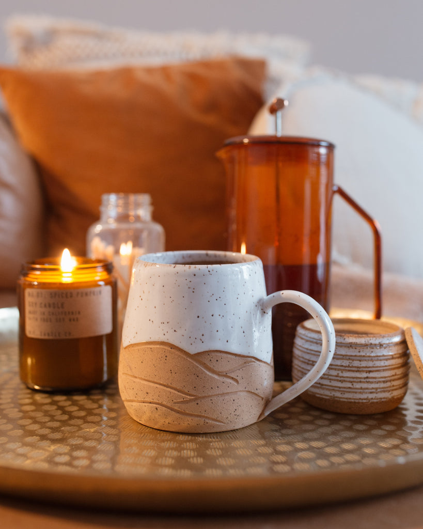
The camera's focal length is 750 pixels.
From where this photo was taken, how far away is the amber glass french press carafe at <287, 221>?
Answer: 0.539 meters
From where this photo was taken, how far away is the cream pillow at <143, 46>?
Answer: 1.053 meters
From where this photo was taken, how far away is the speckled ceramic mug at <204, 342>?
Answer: 0.443 meters
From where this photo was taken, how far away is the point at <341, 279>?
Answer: 0.793 meters
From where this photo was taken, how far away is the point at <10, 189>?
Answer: 0.868 meters
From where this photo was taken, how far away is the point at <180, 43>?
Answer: 1.063 meters
